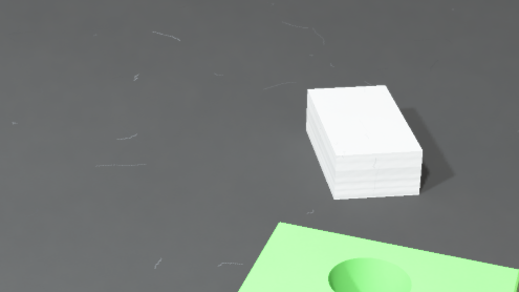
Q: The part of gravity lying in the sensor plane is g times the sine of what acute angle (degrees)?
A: Around 61°
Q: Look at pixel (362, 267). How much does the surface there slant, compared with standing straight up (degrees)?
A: Around 0°
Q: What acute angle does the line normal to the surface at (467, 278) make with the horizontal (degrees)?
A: Around 90°
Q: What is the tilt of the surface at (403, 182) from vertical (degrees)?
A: Around 0°
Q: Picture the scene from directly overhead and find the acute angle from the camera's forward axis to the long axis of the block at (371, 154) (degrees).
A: Around 9°
